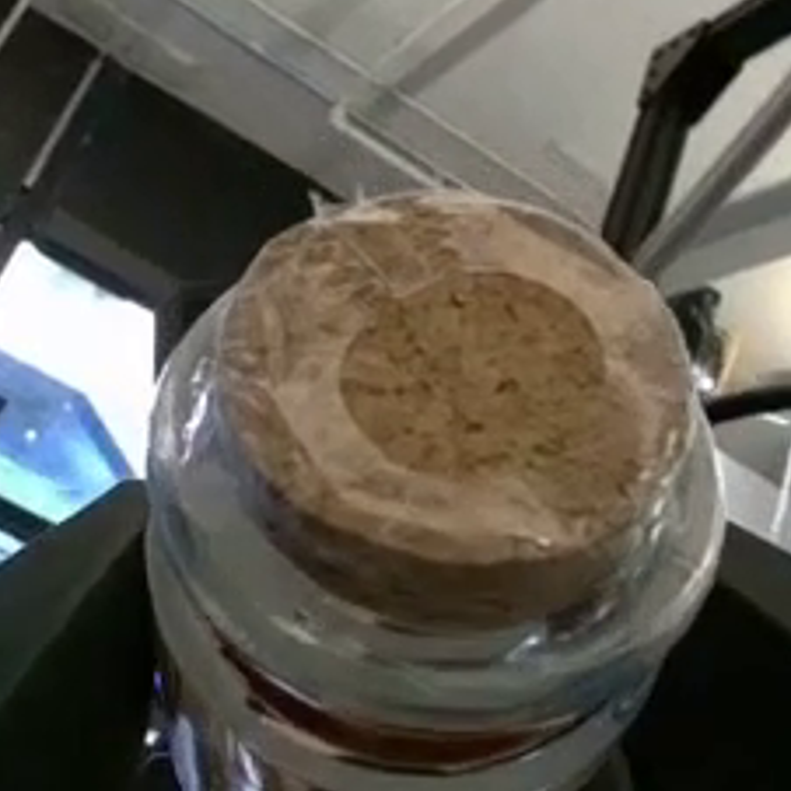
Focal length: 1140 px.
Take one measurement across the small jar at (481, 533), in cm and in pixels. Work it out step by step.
True size ~ 4.1 cm
Edges: (147, 543), (718, 526)
Size in pixels = sqrt((718 - 147)**2 + (543 - 526)**2) = 571 px
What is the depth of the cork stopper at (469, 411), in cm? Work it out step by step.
True size ~ 3.1 cm
Edges: (218, 411), (687, 411)
Size in pixels = 687 - 218 = 469 px
Distance = focal length * true size / size in pixels = 1140 * 3.1 / 469 = 7.5 cm
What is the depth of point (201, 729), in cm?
9.1
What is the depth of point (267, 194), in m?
3.62
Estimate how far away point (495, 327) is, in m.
0.08
